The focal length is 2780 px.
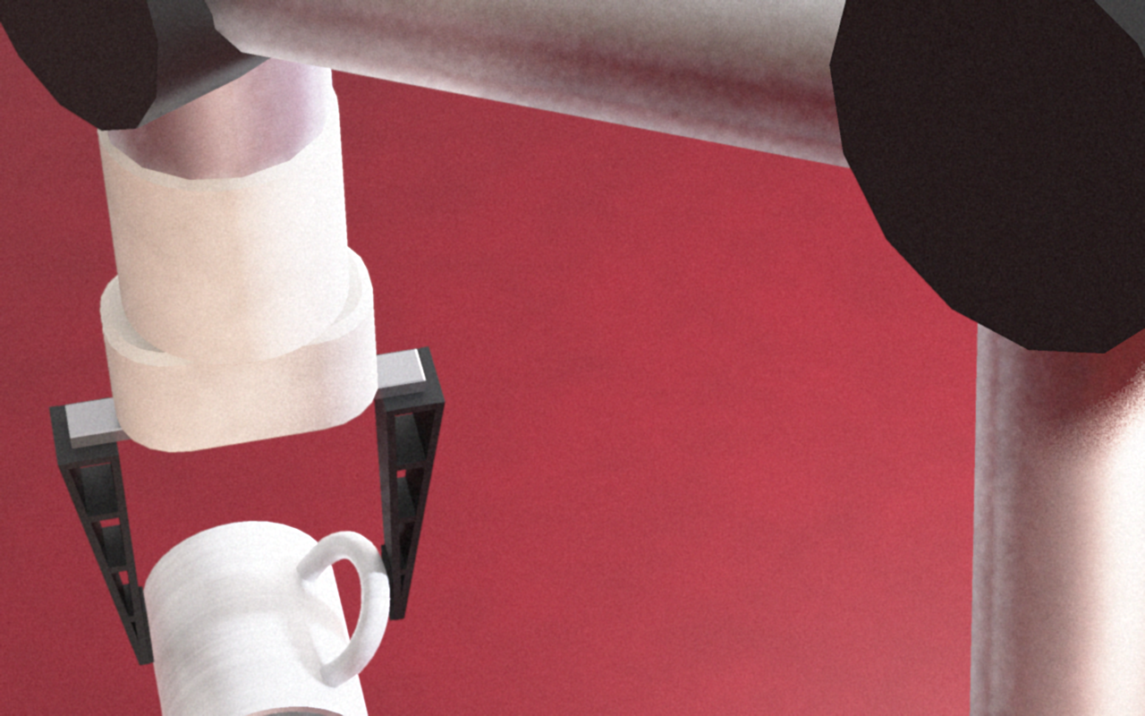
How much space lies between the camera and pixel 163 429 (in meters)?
0.919

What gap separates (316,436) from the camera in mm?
1687

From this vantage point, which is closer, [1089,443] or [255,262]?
[1089,443]

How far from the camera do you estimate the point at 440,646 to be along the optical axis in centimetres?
153.4

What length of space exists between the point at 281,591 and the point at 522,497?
0.599 metres

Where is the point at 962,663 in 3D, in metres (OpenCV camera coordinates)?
(0.211, 0.166, 1.508)

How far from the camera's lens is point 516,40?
0.679 m

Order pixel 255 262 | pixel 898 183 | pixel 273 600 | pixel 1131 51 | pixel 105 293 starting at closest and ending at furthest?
pixel 1131 51 → pixel 898 183 → pixel 255 262 → pixel 105 293 → pixel 273 600

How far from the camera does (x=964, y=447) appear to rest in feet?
5.426

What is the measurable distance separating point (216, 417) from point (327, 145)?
11.2 centimetres

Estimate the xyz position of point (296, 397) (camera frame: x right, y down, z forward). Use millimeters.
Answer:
(-91, 13, 922)

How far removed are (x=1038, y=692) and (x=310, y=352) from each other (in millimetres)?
331

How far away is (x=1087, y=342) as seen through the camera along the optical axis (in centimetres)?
56.7

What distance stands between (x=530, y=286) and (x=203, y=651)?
2.631 ft

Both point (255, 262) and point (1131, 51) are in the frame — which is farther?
point (255, 262)

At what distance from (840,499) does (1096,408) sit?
3.359ft

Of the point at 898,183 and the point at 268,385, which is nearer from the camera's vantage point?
the point at 898,183

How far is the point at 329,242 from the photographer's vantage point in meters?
0.884

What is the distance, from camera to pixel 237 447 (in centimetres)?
168.1

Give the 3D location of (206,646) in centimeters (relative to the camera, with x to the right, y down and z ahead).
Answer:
(-13.5, 10.6, 102.3)

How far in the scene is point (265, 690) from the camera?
3.288 ft

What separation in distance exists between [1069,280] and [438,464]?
1.116 m

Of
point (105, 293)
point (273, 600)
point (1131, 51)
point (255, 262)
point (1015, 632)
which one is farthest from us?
point (273, 600)
